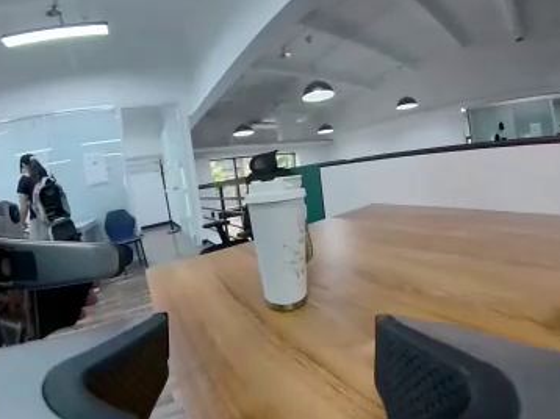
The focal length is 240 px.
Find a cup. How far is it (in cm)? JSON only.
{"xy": [279, 243], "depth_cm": 33.2}
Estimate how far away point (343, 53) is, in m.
4.71
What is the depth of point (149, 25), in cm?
306.3
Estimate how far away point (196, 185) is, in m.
3.94
